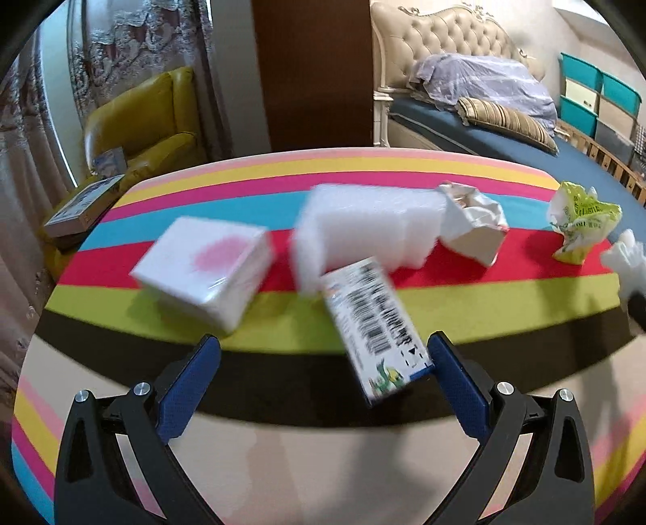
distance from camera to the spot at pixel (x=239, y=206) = 25.1 cm
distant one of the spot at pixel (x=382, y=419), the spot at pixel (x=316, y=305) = The spot at pixel (x=316, y=305)
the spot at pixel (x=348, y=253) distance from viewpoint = 14.8 cm
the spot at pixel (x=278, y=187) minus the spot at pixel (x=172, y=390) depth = 20.4 cm
